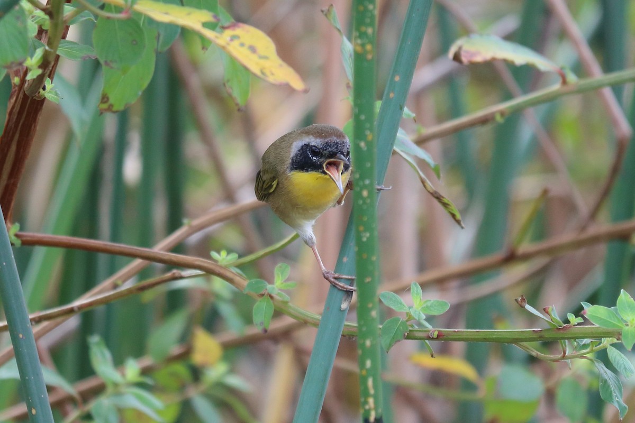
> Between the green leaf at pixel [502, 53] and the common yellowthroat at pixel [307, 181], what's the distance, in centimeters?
10.5 centimeters or so.
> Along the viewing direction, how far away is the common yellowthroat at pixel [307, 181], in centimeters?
Around 44.5 centimeters.
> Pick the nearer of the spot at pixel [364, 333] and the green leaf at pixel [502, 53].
The spot at pixel [364, 333] is the nearer one.
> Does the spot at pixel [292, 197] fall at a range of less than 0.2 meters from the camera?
No.
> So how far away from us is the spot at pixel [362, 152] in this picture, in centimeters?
The camera is 27.6 centimeters from the spot at pixel [362, 152].
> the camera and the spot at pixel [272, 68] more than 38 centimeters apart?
No.
